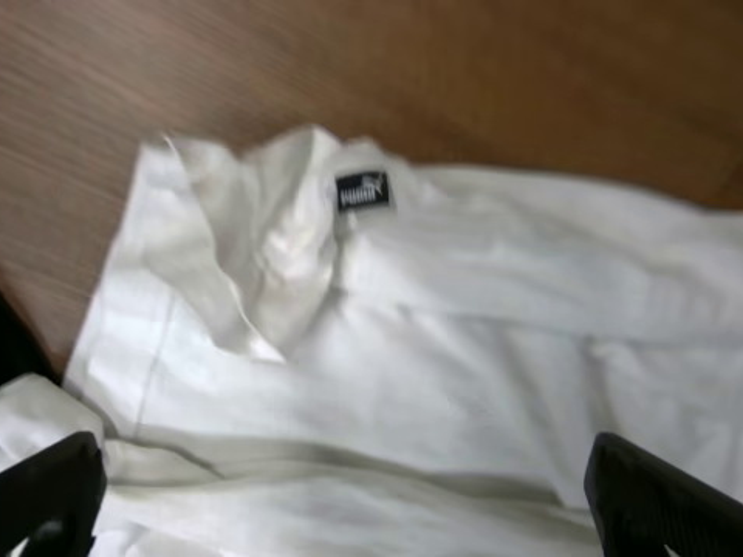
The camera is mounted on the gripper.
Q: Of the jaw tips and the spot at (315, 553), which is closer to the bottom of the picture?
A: the spot at (315, 553)
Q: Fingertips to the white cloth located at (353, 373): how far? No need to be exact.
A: approx 12 centimetres
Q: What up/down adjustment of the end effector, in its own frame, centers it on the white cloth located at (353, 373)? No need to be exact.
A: 6 centimetres down
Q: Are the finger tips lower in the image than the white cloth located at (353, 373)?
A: yes
